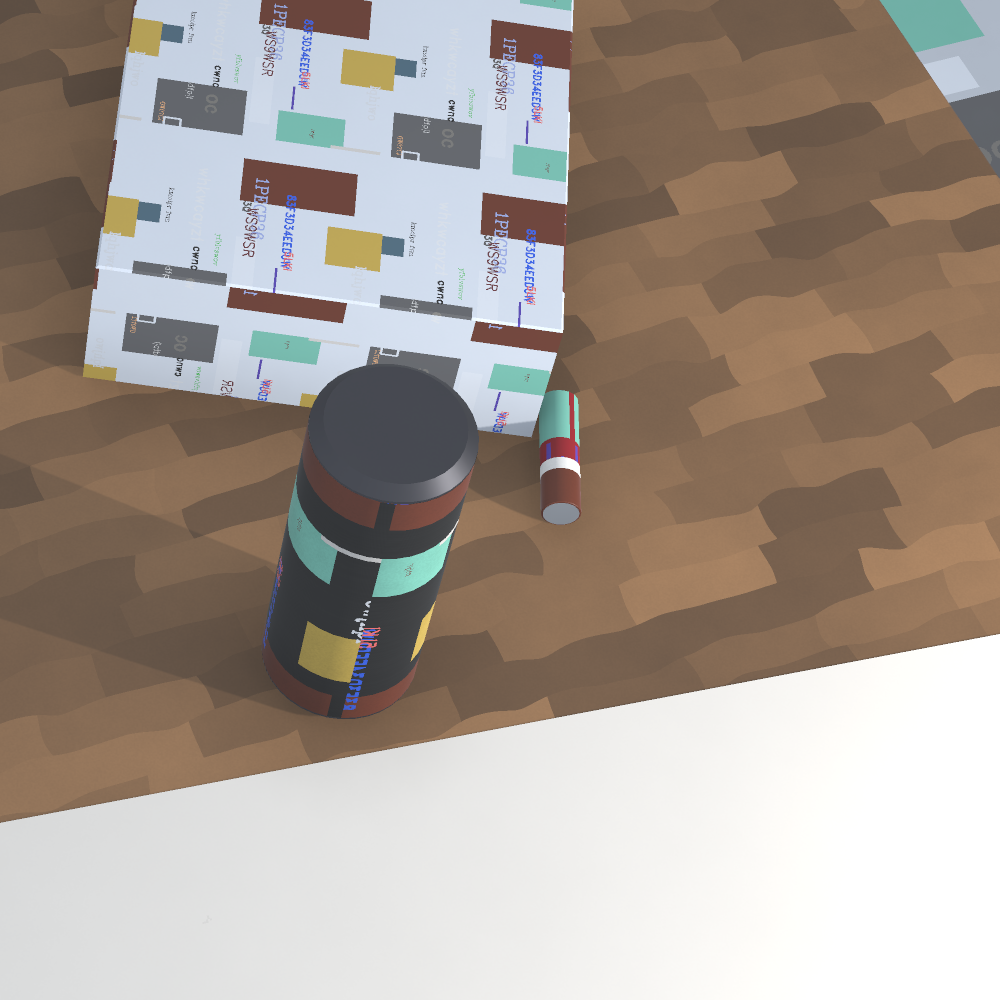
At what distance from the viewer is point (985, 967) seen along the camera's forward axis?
3.566 feet

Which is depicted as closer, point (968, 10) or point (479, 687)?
point (479, 687)

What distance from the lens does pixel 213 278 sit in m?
1.119

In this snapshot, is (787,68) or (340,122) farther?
(787,68)

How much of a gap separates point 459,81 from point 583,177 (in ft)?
0.286

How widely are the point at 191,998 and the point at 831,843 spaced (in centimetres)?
22.5

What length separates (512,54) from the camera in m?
1.205

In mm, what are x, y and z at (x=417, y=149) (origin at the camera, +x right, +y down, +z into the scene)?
(-29, -125, 1170)

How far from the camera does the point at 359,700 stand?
1.086m

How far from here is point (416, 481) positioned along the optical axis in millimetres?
995

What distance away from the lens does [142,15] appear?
1184mm

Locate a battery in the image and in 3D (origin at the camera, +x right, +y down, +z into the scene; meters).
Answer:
(559, 458), at (0.021, -0.015, 1.162)

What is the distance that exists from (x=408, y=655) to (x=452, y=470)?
0.327 feet

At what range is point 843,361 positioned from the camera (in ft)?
4.034

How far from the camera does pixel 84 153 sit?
4.015 feet

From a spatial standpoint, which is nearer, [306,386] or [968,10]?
[306,386]

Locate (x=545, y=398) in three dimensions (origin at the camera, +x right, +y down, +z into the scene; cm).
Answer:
(1.6, -3.7, 118.0)

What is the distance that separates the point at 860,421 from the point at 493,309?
162 mm
